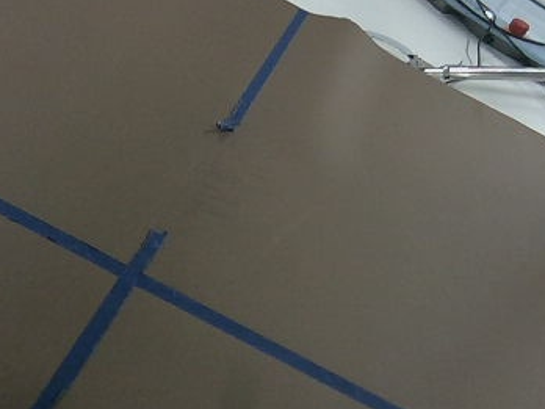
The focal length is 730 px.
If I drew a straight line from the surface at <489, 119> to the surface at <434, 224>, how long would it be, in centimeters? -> around 19.6cm
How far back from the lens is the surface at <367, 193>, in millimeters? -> around 545mm
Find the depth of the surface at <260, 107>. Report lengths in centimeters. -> around 56.7cm
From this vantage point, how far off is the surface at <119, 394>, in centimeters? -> around 36.1cm
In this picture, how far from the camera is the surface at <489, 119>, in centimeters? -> around 69.9cm
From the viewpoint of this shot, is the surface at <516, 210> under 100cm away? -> yes
